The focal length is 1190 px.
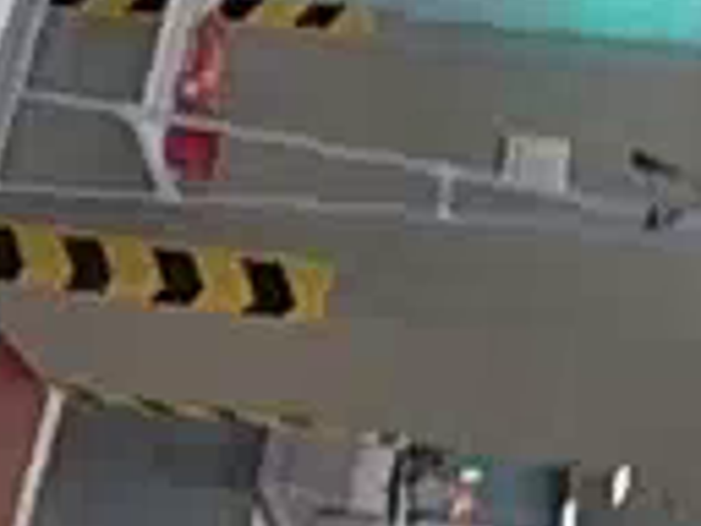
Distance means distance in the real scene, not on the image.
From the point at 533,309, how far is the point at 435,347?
236 mm

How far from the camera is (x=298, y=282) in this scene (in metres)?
2.342

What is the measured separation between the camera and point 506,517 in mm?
13902

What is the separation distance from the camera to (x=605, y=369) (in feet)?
7.803

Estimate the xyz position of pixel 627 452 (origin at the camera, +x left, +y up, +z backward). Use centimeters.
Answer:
(-63.7, -44.2, -278.9)

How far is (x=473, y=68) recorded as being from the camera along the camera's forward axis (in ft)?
8.272

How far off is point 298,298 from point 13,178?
0.647 m

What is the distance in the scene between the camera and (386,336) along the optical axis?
94.35 inches

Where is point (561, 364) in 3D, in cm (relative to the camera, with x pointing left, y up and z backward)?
(-41.5, -20.5, -239.5)

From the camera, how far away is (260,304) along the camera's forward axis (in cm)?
235.6

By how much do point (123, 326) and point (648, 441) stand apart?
47.22 inches

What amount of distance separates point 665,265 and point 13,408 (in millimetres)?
1688

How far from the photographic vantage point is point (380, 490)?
29.434 feet

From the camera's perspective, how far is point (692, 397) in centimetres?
244.2

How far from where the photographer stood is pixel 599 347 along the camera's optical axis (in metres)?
2.293

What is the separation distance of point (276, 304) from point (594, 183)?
26.26 inches

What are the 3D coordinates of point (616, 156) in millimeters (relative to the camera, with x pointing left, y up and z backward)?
(-519, 208, -2406)
